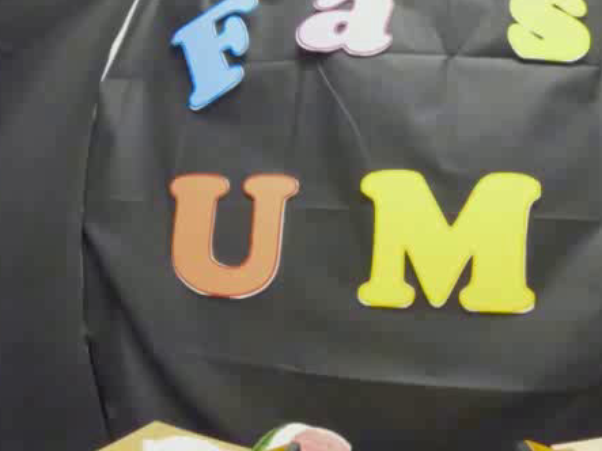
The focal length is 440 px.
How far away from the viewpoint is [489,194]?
2.598ft

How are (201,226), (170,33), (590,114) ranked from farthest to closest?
(170,33), (201,226), (590,114)

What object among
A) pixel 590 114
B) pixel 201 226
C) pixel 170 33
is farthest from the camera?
pixel 170 33

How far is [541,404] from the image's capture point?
69.1 cm

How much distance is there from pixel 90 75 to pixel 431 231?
110.2 centimetres

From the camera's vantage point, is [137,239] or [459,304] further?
[137,239]

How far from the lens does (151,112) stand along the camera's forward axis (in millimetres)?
1142

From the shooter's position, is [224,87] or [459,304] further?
[224,87]

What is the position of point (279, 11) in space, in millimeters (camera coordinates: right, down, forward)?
(-100, -650, 1046)

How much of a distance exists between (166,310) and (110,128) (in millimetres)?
593

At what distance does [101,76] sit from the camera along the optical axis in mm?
1161

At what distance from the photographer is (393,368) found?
817 mm

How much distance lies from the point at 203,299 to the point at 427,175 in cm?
59.3

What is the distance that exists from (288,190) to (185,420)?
2.312 feet

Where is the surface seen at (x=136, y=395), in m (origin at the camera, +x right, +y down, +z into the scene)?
(-0.482, 0.502, 1.049)

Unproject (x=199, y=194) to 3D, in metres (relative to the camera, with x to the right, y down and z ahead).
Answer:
(-0.251, -0.085, 1.045)

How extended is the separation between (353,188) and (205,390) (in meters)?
0.638

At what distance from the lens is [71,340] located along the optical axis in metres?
1.051

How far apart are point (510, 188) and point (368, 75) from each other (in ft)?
1.380

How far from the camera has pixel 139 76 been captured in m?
1.162

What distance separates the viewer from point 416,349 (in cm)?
80.6

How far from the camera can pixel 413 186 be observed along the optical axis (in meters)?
0.852
